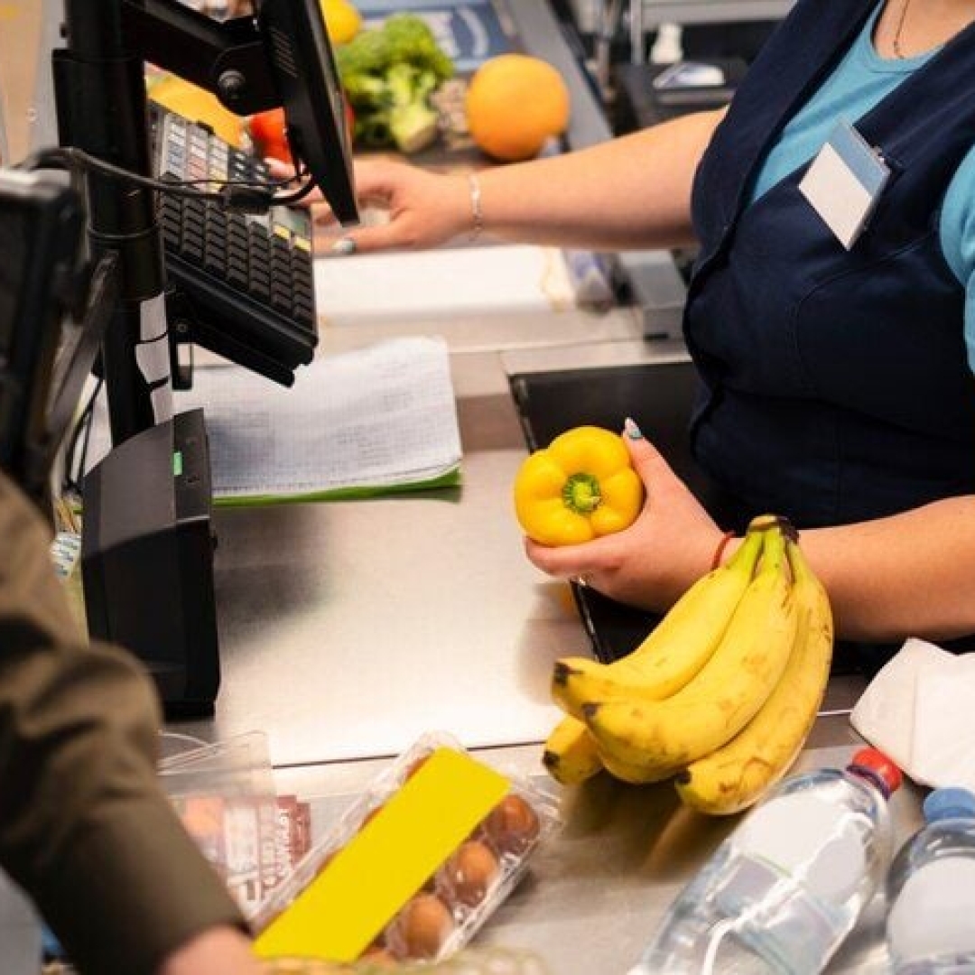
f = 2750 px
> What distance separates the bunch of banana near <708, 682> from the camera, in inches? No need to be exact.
approx. 68in
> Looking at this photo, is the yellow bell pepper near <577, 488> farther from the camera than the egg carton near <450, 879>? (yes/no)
yes
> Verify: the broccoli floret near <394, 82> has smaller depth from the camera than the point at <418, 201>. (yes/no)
no
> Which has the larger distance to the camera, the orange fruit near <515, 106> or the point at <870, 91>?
the orange fruit near <515, 106>
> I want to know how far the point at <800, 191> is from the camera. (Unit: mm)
approx. 1903mm
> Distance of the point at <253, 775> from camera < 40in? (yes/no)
no
